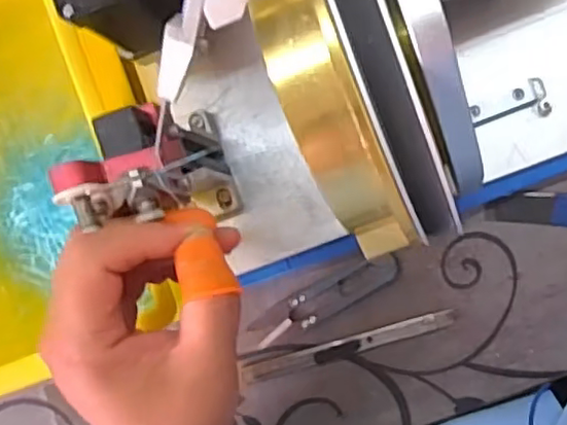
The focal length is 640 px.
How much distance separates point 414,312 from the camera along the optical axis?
0.38 m

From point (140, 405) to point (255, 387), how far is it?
0.15 m

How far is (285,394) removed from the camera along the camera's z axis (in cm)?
40.0

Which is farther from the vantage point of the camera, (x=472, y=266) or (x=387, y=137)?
(x=472, y=266)

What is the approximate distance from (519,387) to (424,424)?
0.205 feet

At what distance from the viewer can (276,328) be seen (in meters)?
0.40

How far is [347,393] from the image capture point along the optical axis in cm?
38.4

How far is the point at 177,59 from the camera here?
0.23 meters

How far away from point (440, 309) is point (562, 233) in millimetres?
85

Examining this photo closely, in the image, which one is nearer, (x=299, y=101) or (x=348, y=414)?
(x=299, y=101)

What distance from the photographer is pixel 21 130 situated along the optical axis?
447 mm

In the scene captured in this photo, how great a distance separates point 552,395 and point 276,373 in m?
0.17

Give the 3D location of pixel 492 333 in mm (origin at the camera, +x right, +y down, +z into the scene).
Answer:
(125, 72, 362)

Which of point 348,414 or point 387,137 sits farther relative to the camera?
point 348,414

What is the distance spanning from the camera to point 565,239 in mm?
353

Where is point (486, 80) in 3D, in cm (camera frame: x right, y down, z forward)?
(11.2, -7.3, 34.8)

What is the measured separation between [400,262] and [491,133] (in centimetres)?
9.3

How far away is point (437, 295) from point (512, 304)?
45mm

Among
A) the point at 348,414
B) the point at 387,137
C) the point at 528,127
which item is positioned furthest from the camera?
the point at 348,414

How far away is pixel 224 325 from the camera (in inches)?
10.42

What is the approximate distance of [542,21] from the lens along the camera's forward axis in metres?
0.35

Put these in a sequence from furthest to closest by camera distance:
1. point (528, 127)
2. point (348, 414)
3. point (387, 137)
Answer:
point (348, 414) → point (528, 127) → point (387, 137)

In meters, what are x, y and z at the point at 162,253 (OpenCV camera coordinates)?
(-0.048, 0.017, 0.269)
